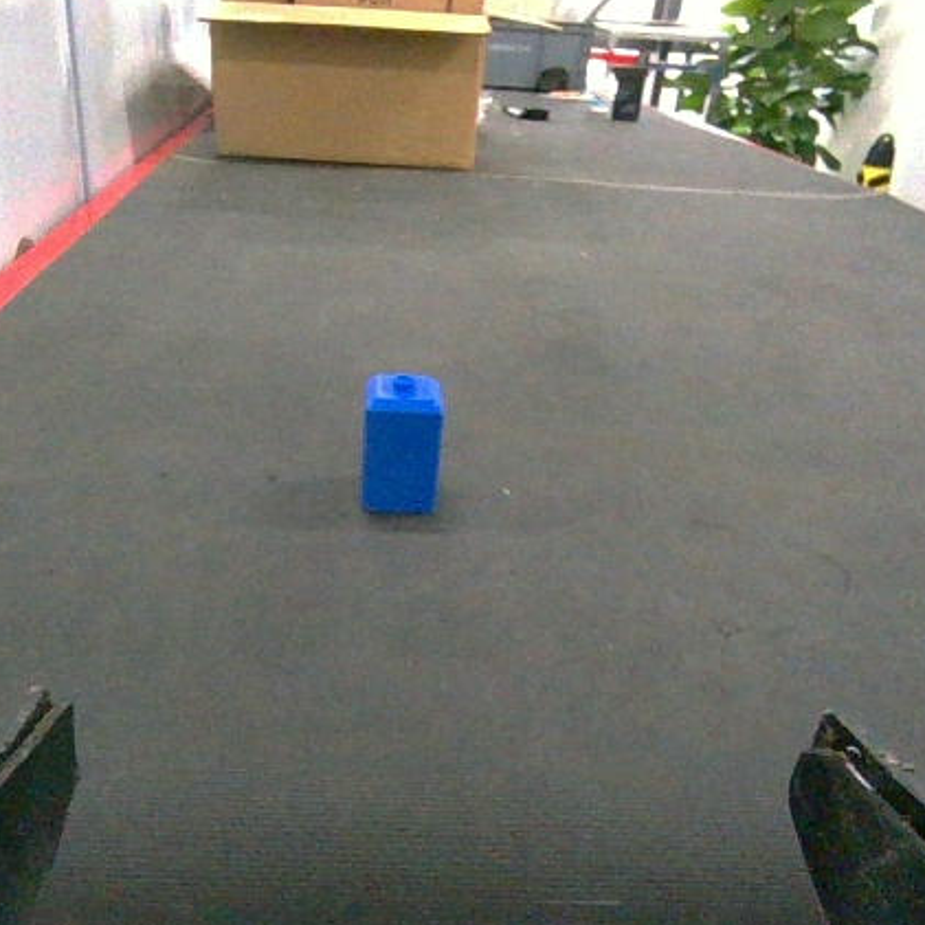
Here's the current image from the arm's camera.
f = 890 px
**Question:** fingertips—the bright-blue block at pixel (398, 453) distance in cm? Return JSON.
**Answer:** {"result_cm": 42.9}

